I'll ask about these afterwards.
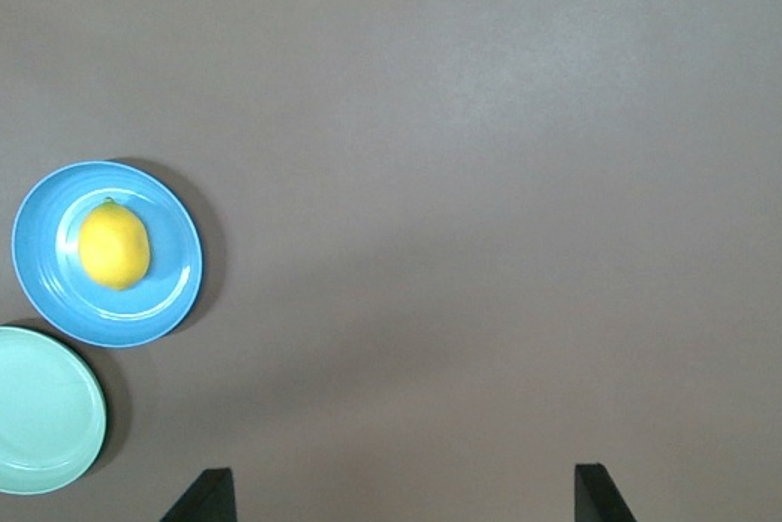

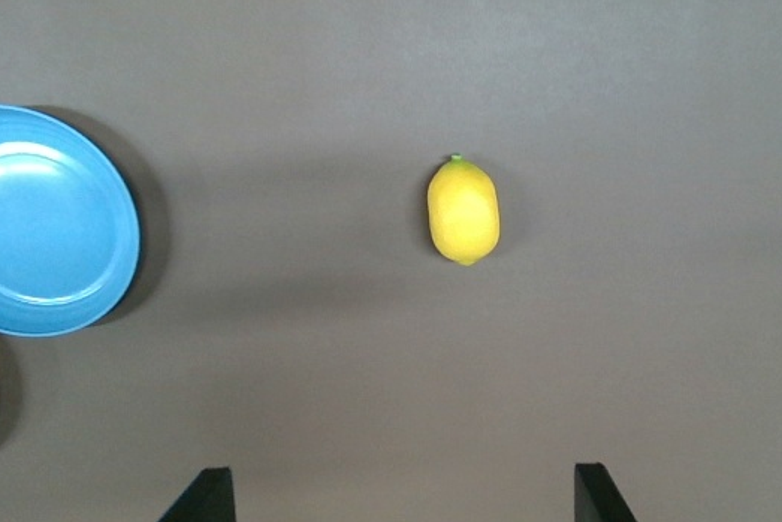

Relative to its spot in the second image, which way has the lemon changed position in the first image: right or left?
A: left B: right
A
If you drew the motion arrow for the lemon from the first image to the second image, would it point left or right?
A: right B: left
A
